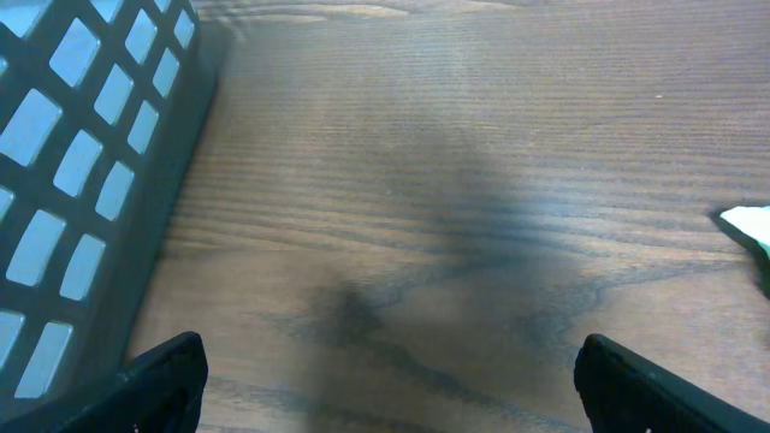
Fingertips to the grey basket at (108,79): how far? In mm, please. Just the number. Answer: 163
From the wrist camera view, how far is the pale green packet from the fingertips? In mm, please. Just the number. Answer: 186
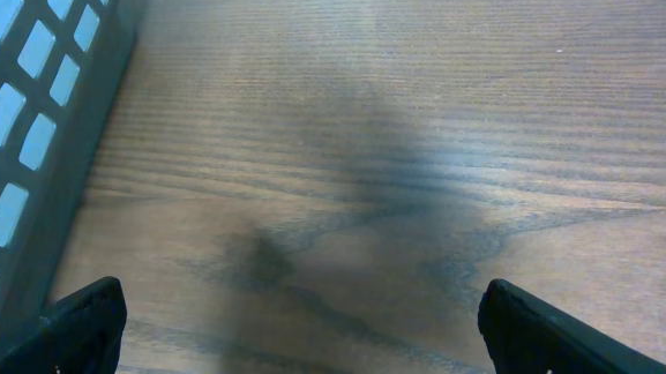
Fingertips to the grey basket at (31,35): how far? In mm, please. Just the number. Answer: 163
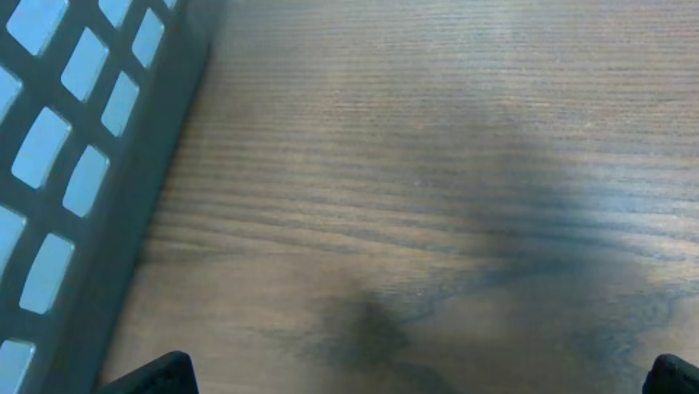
Fingertips to the grey basket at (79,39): how far? In mm, please. Just the number. Answer: 164
